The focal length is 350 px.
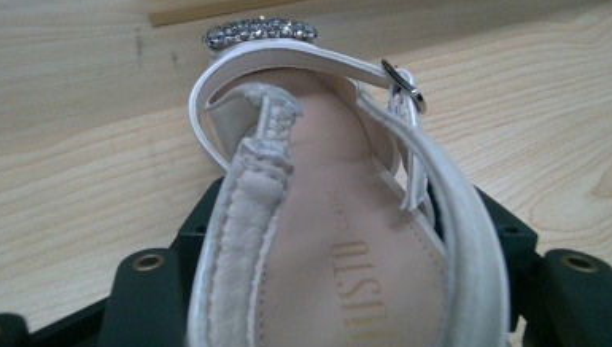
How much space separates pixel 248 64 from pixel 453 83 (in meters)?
0.141

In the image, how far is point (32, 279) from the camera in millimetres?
139

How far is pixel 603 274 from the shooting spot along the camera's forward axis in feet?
0.204

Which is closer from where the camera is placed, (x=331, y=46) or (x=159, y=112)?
(x=159, y=112)

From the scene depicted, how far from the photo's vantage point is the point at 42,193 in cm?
16.1

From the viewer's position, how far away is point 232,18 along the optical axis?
242 millimetres

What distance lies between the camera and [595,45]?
0.818 ft

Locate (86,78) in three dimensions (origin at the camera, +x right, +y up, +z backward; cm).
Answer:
(-13.1, 5.7, -20.4)

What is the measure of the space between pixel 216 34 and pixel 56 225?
4.48 inches

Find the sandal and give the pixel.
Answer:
[339,250]

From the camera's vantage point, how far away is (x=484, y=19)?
0.261 metres

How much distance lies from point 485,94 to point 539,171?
0.058 metres

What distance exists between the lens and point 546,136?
0.658 ft

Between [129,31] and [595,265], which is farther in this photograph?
[129,31]

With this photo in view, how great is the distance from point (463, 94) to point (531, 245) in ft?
0.540

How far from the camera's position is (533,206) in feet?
0.572

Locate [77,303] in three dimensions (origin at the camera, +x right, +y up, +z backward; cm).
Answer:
(-9.1, -5.2, -13.5)

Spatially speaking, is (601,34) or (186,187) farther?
(601,34)
